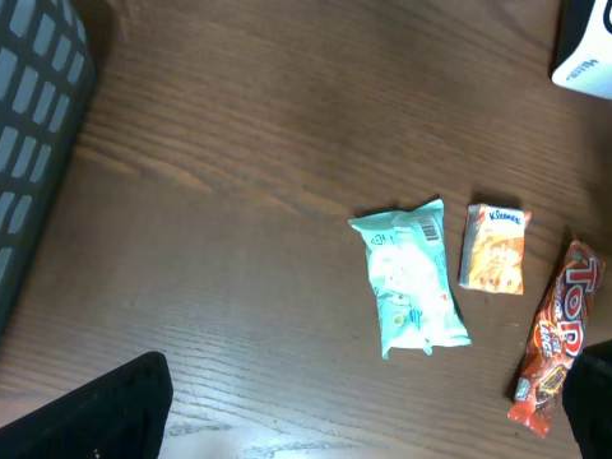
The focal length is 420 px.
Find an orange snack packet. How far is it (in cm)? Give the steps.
Pixel: (491, 273)
Edge pixels: (490, 292), (501, 207)
Size in pixels = sqrt((501 - 490)**2 + (292 - 207)**2) = 86 px
Physical size ~ 7.2 cm
Depth = focal length * physical size / size in pixels = 420 * 7.2 / 86 = 35.2 cm
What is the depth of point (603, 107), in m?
0.412
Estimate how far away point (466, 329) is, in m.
0.376
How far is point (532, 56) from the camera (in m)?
0.401
